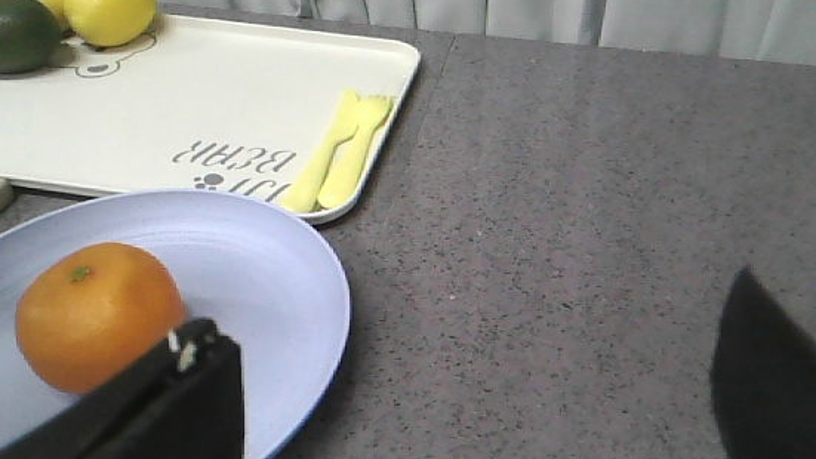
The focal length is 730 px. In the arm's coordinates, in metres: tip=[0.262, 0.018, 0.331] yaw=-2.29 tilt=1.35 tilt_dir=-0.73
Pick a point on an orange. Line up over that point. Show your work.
Orange: at (108, 301)
Going straight down, the gripper lands: below the picture
Offset right in the picture: about -0.165 m
Offset up in the picture: about 0.172 m
Picture right, in the arm's axes = (cos(yaw), sin(yaw)) = (cos(-2.29), sin(-2.29)) = (-0.659, -0.752)
Picture up, in the arm's axes = (-sin(yaw), cos(yaw)) = (0.752, -0.659)
Move = offset right * picture right + offset up * picture up = -0.165 * (-0.659, -0.752) + 0.172 * (0.752, -0.659) = (0.238, 0.011) m
Goal = tip + move = (0.262, 0.018) + (0.238, 0.011) = (0.500, 0.029) m
Length of the move = sqrt(0.238^2 + 0.011^2) = 0.238 m
Already lined up (within 0.02 m)? 0.238 >= 0.02, so no
